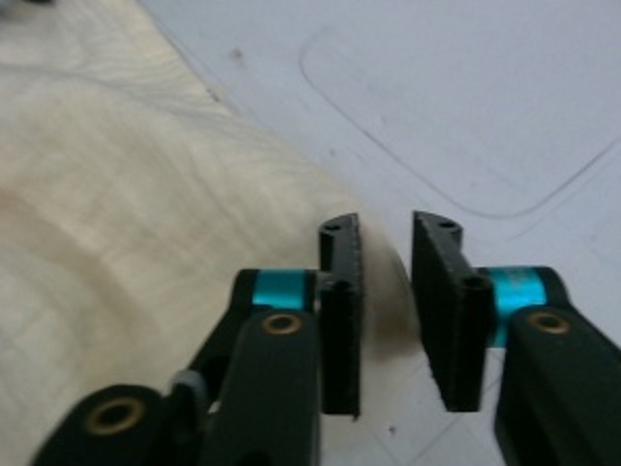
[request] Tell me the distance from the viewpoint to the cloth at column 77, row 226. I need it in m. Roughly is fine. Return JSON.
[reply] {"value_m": 0.18}
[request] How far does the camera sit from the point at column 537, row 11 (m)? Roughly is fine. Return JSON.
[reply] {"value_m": 0.23}
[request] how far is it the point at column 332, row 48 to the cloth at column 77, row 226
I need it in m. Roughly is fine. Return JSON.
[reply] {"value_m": 0.15}
